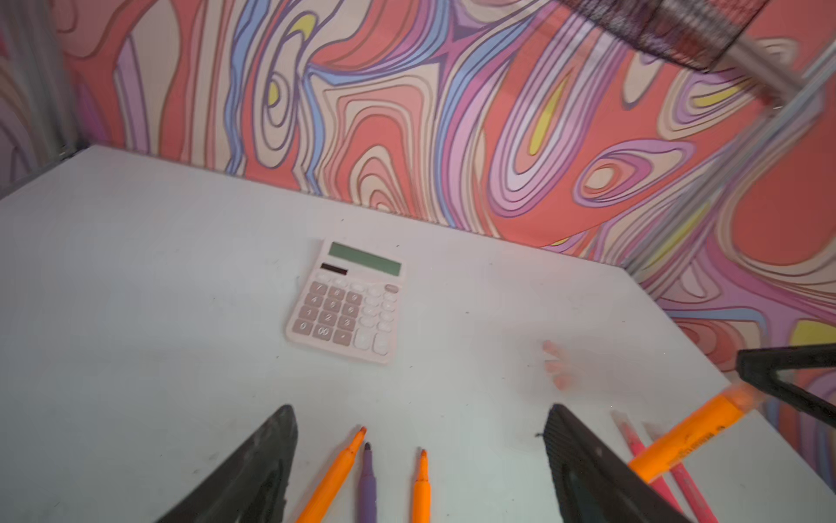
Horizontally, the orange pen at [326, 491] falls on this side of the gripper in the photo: left
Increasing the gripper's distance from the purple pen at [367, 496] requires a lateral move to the right.
